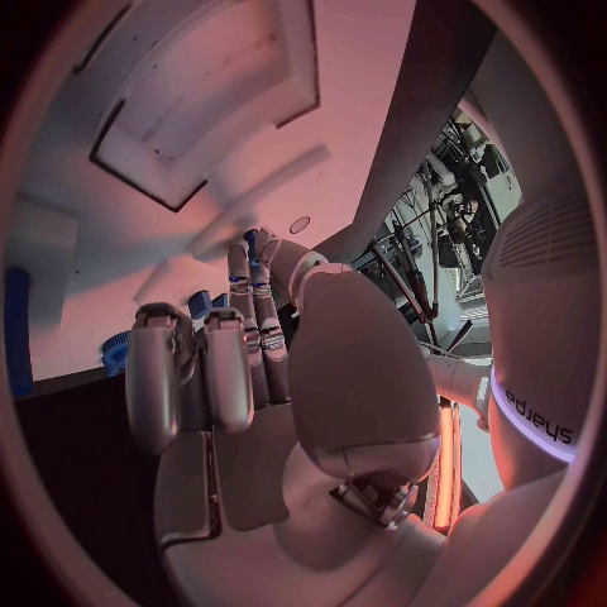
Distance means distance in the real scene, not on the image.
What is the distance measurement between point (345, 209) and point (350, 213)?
24 millimetres

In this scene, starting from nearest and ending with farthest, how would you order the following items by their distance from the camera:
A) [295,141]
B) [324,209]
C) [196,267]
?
1. [295,141]
2. [196,267]
3. [324,209]

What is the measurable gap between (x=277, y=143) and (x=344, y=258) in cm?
44.3

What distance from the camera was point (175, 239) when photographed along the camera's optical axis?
0.299 ft

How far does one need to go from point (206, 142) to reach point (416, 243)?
1886mm

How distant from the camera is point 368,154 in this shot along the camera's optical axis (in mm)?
124

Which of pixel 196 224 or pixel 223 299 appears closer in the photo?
pixel 196 224

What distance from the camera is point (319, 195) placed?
0.14m

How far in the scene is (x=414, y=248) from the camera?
147.1cm

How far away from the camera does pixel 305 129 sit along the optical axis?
0.251ft

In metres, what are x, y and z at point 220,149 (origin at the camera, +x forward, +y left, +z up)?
(0.051, 0.030, 0.047)

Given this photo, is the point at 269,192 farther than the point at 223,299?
No

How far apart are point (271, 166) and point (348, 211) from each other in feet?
0.52

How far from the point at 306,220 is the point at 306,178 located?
56 mm

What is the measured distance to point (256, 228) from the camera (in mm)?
130

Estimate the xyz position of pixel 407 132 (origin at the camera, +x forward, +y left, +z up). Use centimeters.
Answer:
(11.3, -10.6, 13.3)

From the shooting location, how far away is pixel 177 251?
0.328ft

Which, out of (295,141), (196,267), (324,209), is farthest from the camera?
(324,209)

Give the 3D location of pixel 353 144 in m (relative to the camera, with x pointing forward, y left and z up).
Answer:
(0.105, -0.042, 0.096)

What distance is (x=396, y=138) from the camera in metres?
0.12

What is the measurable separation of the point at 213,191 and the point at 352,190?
0.482ft

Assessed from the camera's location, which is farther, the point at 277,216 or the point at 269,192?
the point at 277,216

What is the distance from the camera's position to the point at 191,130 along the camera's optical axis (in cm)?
3.9
